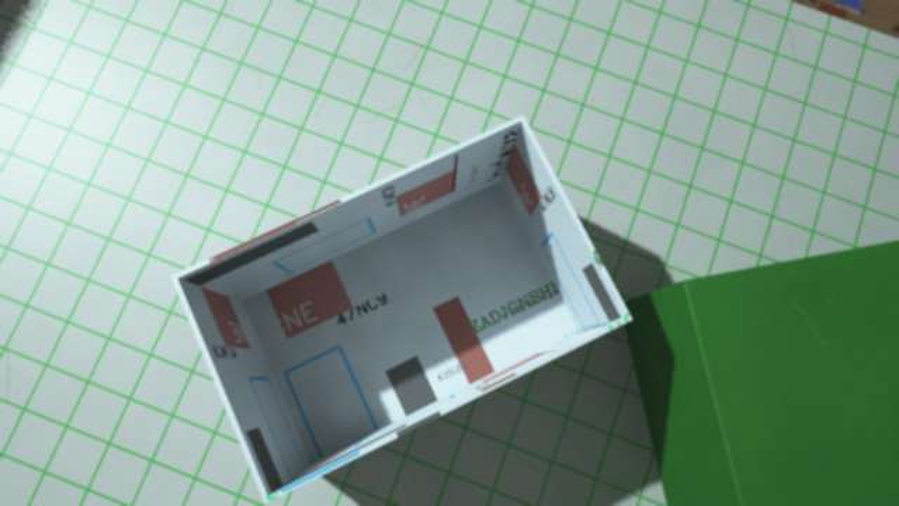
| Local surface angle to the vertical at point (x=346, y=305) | 90° |
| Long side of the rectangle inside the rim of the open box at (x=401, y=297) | 0.15 metres |
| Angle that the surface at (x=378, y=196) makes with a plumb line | 0° |
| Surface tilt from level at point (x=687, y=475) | 90° |
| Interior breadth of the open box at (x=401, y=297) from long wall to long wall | 0.09 metres |
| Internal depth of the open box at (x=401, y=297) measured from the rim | 0.08 metres |
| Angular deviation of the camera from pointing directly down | 11° |
